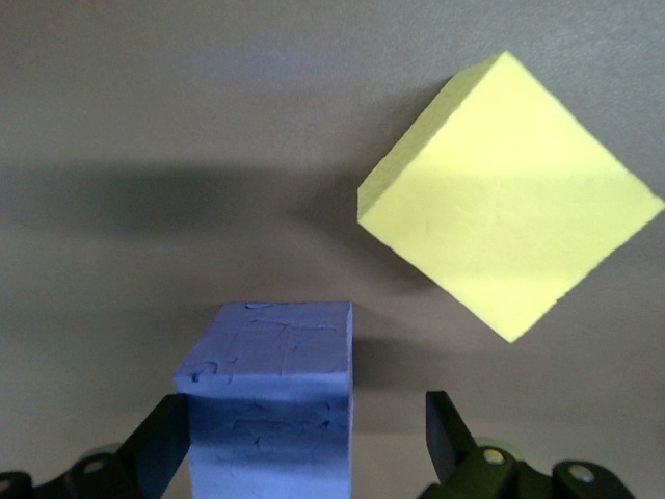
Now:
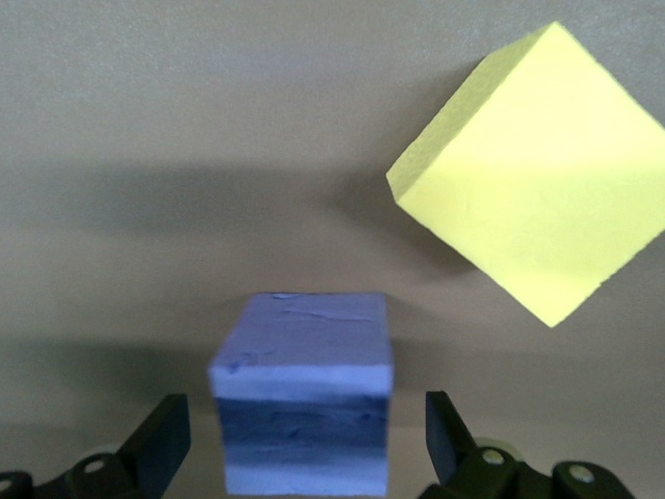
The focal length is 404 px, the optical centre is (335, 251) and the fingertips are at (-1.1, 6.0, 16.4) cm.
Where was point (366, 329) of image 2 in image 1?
[329, 337]
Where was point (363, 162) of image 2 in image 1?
[336, 176]
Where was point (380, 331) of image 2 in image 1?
[343, 339]
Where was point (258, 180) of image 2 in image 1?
[235, 190]
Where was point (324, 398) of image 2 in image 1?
[285, 405]
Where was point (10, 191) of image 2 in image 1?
out of view
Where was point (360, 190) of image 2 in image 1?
[332, 204]
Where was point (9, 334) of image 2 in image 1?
out of view
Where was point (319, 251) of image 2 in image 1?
[291, 262]
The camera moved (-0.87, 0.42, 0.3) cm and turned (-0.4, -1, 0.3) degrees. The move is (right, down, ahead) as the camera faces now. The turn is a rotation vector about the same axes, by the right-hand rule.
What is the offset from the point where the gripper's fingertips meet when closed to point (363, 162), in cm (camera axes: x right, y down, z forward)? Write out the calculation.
In image 1: (336, 176)
Lens distortion: small
With the camera's turn undone = (336, 176) rotated by (0.4, 1, -0.3) degrees = (343, 173)
Parallax in x = 343 - 363 = -20 px
Pixels from centre = 343 - 335 = 8 px
Depth = (focal length · move right - pixels from centre · move ahead) / parallax = (404 · (-0.87) - 8 · 0.3) / (-20) = (-351.48 - 2.4) / (-20) = -353.88 / (-20) = 17.7 cm
Right of the camera = (x - centre x) · depth / focal length = (363 - 335) · 17.7 / 404 = 1.2 cm
Down from the camera = (y - centre y) · depth / focal length = (162 - 251) · 17.7 / 404 = -3.9 cm
Offset = (right, down, depth) - fingertips = (1.2, -3.9, 17.7) - (-1.1, 6.0, 16.4) = (2.3, -9.9, 1.3) cm
Is that point where the fingertips would close? no
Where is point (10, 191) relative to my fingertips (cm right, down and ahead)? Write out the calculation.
In image 1: out of view, so can't triangulate
Depth by eye ≈ 18.6 cm
Right of the camera = (x - centre x) · depth / focal length = (10 - 335) · 18.6 / 404 = -15.0 cm
Down from the camera = (y - centre y) · depth / focal length = (191 - 251) · 18.6 / 404 = -2.8 cm
Offset = (right, down, depth) - fingertips = (-15.0, -2.8, 18.6) - (-1.1, 6.0, 16.4) = (-13.9, -8.8, 2.2) cm
Is that point where the fingertips would close? no
